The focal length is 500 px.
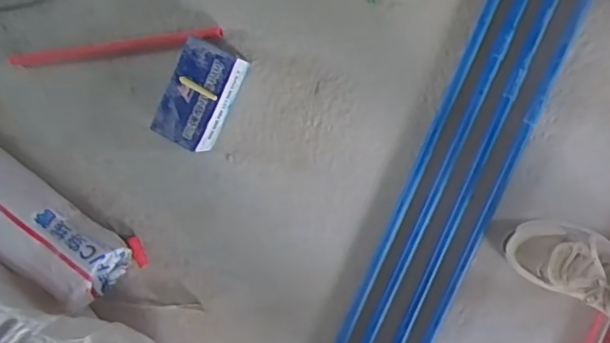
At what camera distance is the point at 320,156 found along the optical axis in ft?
2.99

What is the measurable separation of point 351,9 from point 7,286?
2.627ft

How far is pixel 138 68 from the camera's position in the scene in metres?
0.97

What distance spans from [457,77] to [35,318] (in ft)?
2.71

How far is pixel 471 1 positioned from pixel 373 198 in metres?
0.38

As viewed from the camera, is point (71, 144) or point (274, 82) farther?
point (71, 144)

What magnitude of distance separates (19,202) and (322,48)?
62.6cm

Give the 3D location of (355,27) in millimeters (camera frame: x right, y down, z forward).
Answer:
(89, -255, 878)

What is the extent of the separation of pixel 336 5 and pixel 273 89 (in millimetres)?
188

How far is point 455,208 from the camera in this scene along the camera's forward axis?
86.3cm

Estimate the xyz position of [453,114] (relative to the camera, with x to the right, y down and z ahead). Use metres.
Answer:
(0.253, -0.097, 0.844)

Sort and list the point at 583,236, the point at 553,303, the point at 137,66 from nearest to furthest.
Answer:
the point at 583,236
the point at 553,303
the point at 137,66

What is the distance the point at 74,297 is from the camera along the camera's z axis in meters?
0.94

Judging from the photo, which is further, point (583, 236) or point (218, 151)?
point (218, 151)

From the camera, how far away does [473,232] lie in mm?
860

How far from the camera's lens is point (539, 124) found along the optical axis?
0.82 meters

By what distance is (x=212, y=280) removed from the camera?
97.0cm

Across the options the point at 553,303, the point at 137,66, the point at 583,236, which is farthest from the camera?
the point at 137,66

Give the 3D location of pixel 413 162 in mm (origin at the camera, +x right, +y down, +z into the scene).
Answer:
(192, -16, 882)

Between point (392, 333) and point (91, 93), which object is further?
point (91, 93)

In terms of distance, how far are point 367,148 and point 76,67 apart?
1.984ft

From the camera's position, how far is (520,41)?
2.642 feet

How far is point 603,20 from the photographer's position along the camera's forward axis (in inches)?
30.76
